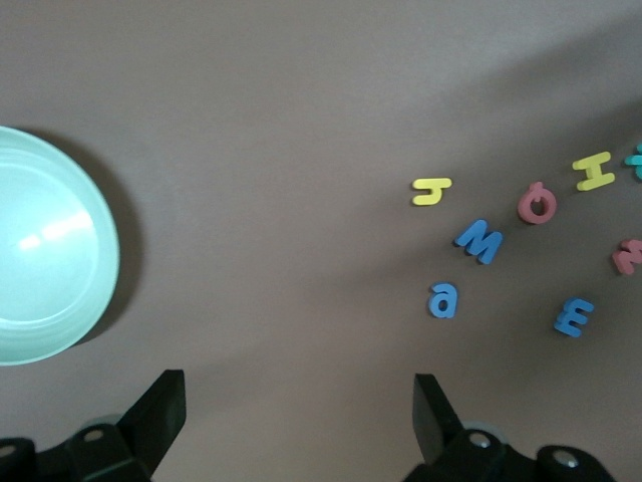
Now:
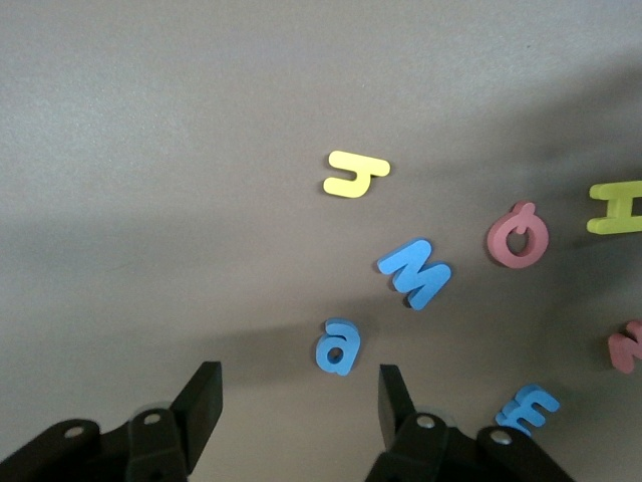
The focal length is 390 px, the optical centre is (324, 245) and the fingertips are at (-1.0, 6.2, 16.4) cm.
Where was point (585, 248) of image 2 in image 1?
[580, 201]
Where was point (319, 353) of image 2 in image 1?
[432, 306]
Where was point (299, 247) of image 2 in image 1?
[406, 241]
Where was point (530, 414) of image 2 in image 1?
[576, 316]
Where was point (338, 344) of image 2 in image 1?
[443, 297]
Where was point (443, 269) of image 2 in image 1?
[497, 234]
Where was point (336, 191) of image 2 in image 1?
[422, 202]
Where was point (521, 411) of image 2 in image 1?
[569, 316]
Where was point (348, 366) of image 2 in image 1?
[452, 310]
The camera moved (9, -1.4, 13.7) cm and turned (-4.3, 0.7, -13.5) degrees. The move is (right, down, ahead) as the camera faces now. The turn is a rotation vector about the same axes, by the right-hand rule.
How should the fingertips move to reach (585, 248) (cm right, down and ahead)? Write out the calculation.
In image 1: (580, 201)
Lens distortion: small
With the camera's turn undone = (580, 201) rotated by (4.3, -0.7, 13.5) degrees = (581, 232)
Disparity in y = 232 - 248 = -16 px
Pixels from centre = 232 - 245 = -13 px
Depth = (focal length * move down - pixels from centre * move ahead) / disparity = (390 * (-1.4) - (-13) * 13.7) / (-16) = (-546 - (-178.1)) / (-16) = -367.9 / (-16) = 23.0 cm
Right of the camera ≈ 15.6 cm
Down from the camera ≈ 0.2 cm
From the fingertips = (right, down, depth) - fingertips = (15.6, 0.2, 23.0) - (-1.0, 6.2, 16.4) = (16.6, -6.0, 6.6) cm
Is that point where the fingertips would close? no
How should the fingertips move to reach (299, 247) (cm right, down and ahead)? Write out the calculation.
In image 1: (406, 241)
Lens distortion: small
With the camera's turn undone = (406, 241) rotated by (4.3, -0.7, 13.5) degrees = (403, 231)
Disparity in x = 403 - 299 = 104 px
Pixels from centre = 403 - 324 = 79 px
Depth = (focal length * move right - pixels from centre * move ahead) / disparity = (390 * 9 - 79 * 13.7) / 104 = (3510 - 1082.3) / 104 = 2427.7 / 104 = 23.3 cm
Right of the camera = (x - centre x) * depth / focal length = (299 - 324) * 23.3 / 390 = -1.5 cm
Down from the camera = (y - centre y) * depth / focal length = (247 - 245) * 23.3 / 390 = 0.1 cm
From the fingertips = (right, down, depth) - fingertips = (-1.5, 0.1, 23.3) - (-1.0, 6.2, 16.4) = (-0.5, -6.1, 6.9) cm
Is that point where the fingertips would close? no
